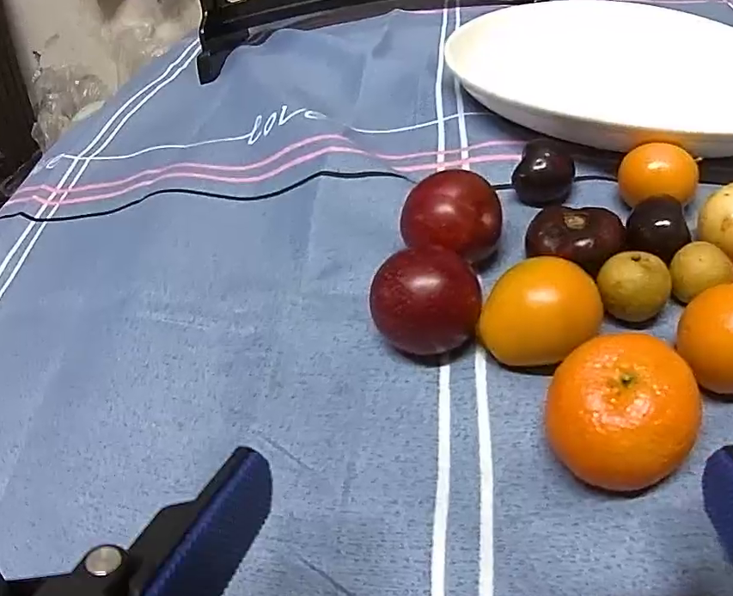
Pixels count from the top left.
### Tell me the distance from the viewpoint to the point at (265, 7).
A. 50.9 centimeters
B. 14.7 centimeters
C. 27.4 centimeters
A.

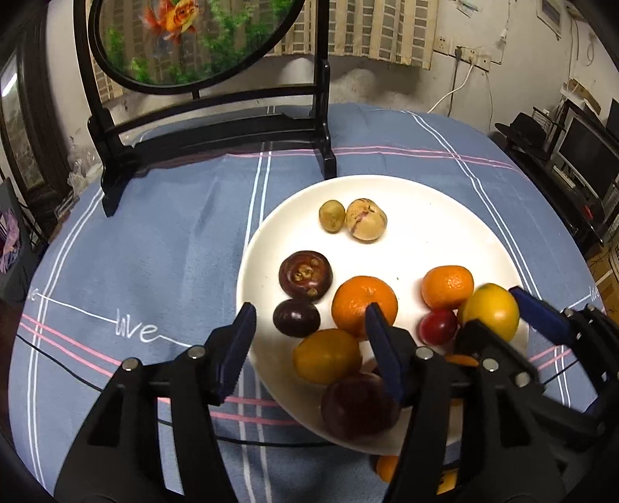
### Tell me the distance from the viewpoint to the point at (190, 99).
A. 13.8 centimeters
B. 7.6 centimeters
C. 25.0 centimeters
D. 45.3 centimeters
C.

